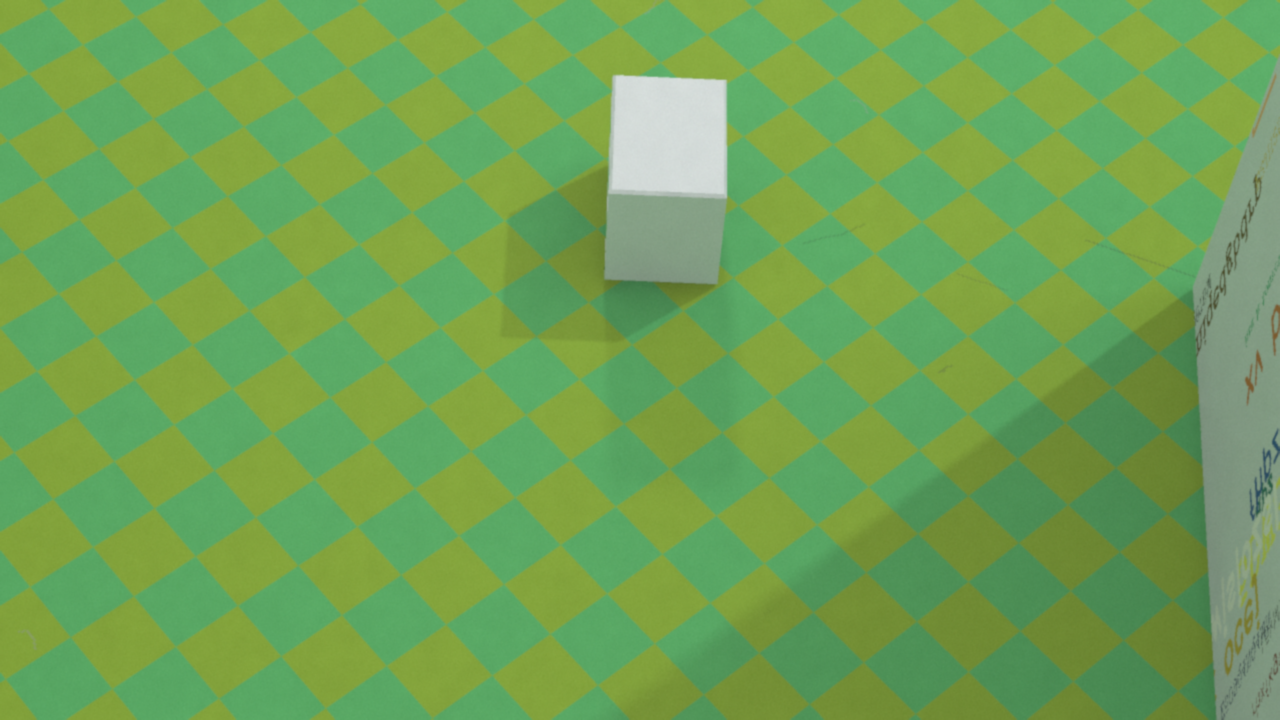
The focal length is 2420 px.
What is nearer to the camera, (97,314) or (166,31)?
(97,314)

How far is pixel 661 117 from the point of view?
68.6 cm

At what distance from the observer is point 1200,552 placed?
0.656 metres

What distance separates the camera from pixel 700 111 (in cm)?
68.8

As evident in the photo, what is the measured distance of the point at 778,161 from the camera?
0.732m

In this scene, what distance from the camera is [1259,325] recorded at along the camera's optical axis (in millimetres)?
621

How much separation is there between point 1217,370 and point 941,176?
0.365 feet

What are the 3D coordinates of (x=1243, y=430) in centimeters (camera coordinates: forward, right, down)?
(62.7, 15.7, 1.8)

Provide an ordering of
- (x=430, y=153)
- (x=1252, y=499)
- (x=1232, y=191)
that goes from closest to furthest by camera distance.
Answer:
(x=1252, y=499), (x=1232, y=191), (x=430, y=153)

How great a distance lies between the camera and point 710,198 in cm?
67.1

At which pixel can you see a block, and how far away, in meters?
(666,179), 0.673 meters

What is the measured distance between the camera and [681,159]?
2.221ft

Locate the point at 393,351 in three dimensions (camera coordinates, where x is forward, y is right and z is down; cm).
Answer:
(68.4, -7.0, -0.2)

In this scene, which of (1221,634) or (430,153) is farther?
(430,153)

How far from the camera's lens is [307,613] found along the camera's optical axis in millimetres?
633

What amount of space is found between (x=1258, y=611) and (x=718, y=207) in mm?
185

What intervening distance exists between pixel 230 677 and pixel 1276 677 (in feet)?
0.855

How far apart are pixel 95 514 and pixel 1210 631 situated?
299 millimetres
